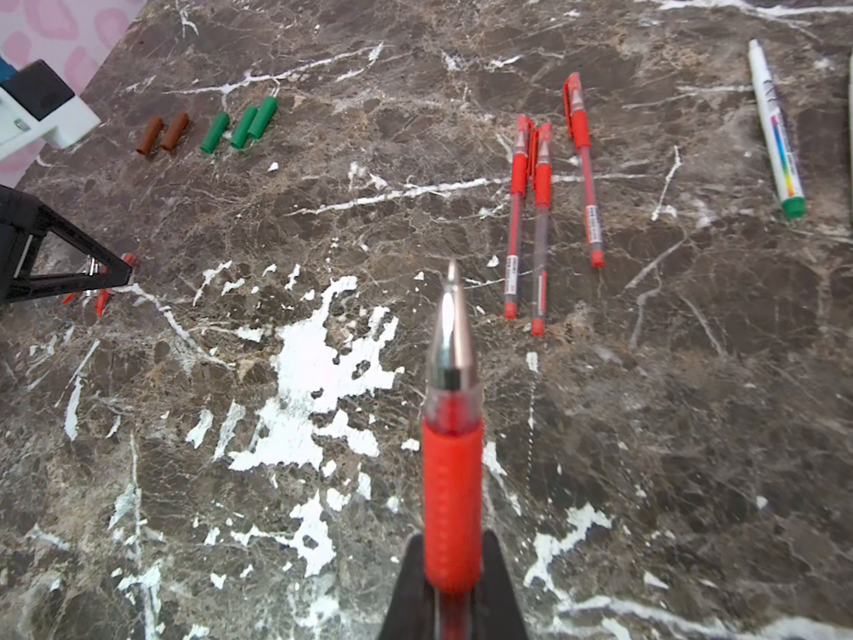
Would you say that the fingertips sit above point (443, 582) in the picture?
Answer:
yes
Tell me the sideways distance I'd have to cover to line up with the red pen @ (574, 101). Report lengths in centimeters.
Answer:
right 9.7
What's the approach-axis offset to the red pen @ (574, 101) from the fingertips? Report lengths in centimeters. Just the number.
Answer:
27.3
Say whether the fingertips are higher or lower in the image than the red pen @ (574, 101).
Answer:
lower
